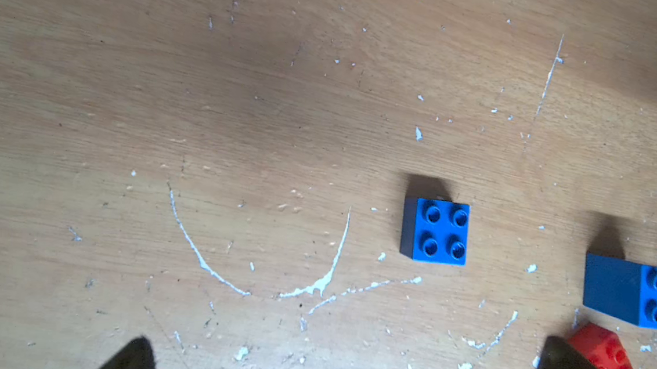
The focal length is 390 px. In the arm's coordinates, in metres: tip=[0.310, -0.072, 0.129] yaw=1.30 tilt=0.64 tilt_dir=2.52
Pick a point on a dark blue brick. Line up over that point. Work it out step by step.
Dark blue brick: pixel (435, 221)
Spot straight below the gripper: (280, 261)
Offset right in the image ≈ 0.082 m
Offset up in the image ≈ 0.021 m
Image right, in the arm's axes = (cos(yaw), sin(yaw)) = (cos(1.30), sin(1.30)) = (0.267, 0.964)
Image up, in the arm's axes = (-sin(yaw), cos(yaw)) = (-0.964, 0.267)
Move = offset right × image right + offset up × image up = 0.082 × (0.267, 0.964) + 0.021 × (-0.964, 0.267) = (0.002, 0.085) m
Goal = tip + move = (0.310, -0.072) + (0.002, 0.085) = (0.312, 0.013) m
Length of the move = √(0.002² + 0.085²) = 0.085 m
Lined up before the move (within 0.02 m)? 0.085 ≥ 0.02, so no
